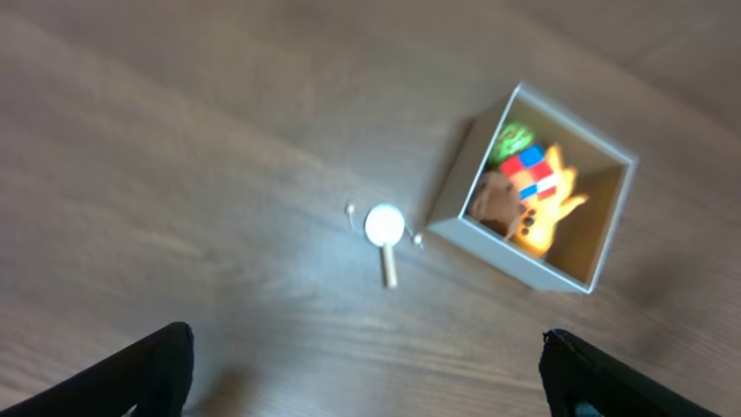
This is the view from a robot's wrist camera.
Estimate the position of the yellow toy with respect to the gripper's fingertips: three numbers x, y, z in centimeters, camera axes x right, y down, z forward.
22.7, -3.5, 38.2
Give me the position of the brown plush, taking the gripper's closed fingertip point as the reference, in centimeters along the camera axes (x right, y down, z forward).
13.7, -3.4, 32.1
